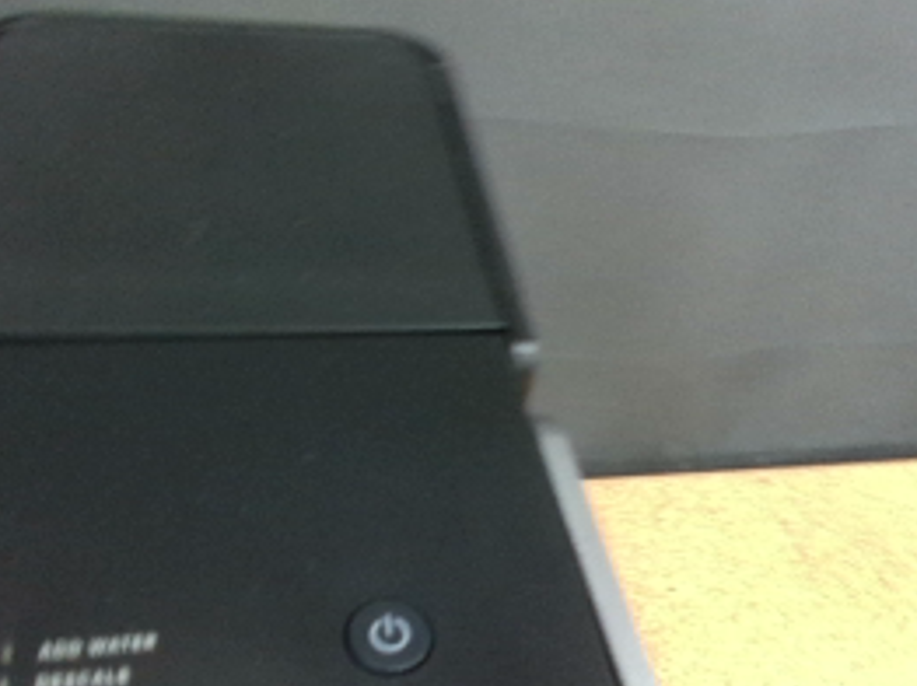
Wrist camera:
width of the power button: 1.2 cm
